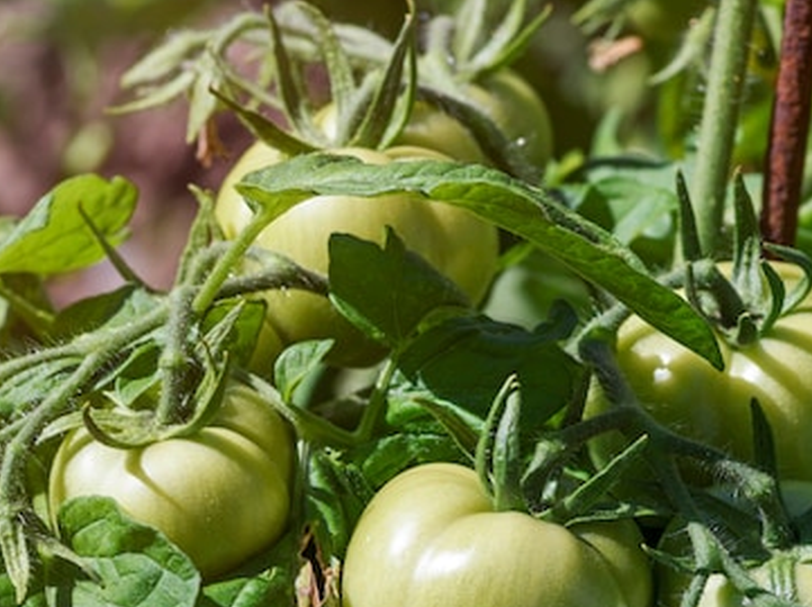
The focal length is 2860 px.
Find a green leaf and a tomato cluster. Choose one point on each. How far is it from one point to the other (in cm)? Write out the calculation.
Green leaf: at (509, 216), depth ≈ 64.4 cm
Tomato cluster: at (597, 572), depth ≈ 64.6 cm
Offset across the image ≈ 8.3 cm
Depth offset = 64.6 − 64.4 = 0.2 cm
Total distance = √(offset across the image² + depth offset²) = √(8.3² + 0.2²) = 8.3 cm
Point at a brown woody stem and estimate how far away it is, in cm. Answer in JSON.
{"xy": [806, 25], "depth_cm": 79.2}
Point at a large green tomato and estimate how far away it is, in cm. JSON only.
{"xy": [489, 603], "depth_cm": 63.9}
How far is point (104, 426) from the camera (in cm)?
67.5
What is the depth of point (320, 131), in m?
0.760
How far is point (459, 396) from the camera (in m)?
0.691
